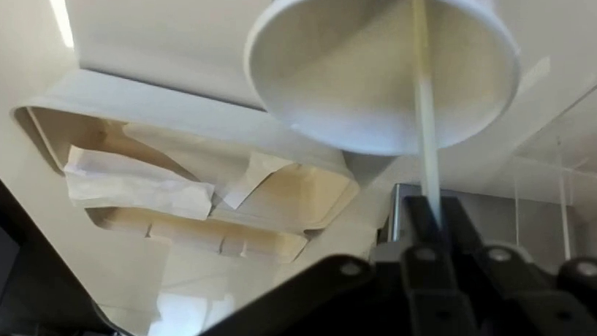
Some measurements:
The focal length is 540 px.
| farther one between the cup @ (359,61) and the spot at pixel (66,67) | the spot at pixel (66,67) |
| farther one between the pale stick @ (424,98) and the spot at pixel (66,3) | the spot at pixel (66,3) |
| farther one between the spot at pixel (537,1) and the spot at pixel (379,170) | the spot at pixel (379,170) |
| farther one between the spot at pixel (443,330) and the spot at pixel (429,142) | the spot at pixel (429,142) |
